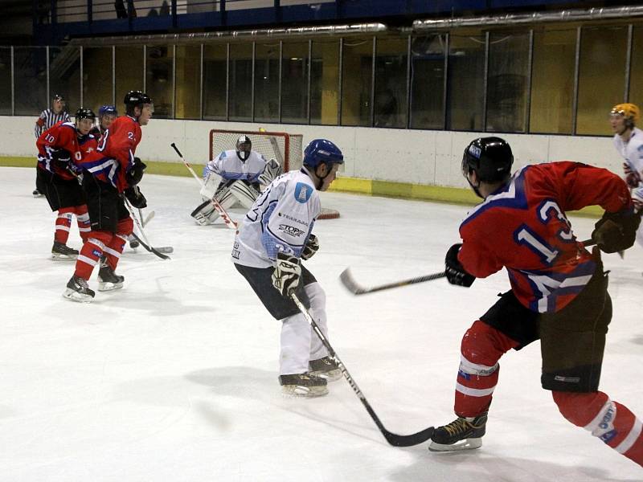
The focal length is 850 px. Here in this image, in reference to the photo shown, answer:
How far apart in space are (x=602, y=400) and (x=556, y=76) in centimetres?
891

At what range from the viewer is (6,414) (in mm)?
2848

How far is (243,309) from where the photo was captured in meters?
4.54

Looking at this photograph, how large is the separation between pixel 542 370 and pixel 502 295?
1.02 ft

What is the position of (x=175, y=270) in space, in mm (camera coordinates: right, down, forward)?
(-972, 195, 5637)

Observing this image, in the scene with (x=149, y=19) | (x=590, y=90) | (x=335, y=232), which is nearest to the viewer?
(x=335, y=232)

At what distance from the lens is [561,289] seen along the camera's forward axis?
2.17m

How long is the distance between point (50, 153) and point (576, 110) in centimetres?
593

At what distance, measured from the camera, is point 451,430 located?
252cm

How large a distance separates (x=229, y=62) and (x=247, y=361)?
9.96m

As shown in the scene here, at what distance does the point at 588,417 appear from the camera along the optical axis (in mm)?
2168

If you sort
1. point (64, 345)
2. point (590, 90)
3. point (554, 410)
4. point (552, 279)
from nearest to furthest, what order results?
point (552, 279), point (554, 410), point (64, 345), point (590, 90)

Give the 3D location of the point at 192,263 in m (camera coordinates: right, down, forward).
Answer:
(-0.90, 0.15, 5.91)

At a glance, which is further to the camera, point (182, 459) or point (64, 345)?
point (64, 345)

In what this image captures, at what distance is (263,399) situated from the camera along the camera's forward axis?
306 centimetres

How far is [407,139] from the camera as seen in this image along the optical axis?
1043cm

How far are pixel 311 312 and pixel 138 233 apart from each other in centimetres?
415

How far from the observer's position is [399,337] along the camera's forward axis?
13.1 ft

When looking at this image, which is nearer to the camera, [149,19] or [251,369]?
[251,369]

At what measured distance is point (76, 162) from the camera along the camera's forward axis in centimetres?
540

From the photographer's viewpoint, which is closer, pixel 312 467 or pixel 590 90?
pixel 312 467

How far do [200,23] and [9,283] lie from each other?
9.49 m

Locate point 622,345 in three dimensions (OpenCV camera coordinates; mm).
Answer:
(1373, 478, 3859)
